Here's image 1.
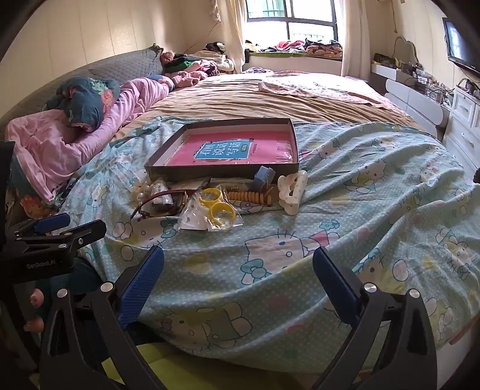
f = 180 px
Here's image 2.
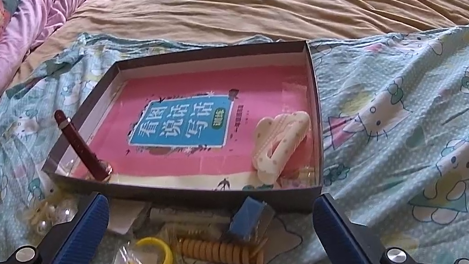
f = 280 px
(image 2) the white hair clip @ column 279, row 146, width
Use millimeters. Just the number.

42

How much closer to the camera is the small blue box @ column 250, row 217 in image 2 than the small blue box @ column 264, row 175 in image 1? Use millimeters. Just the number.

77

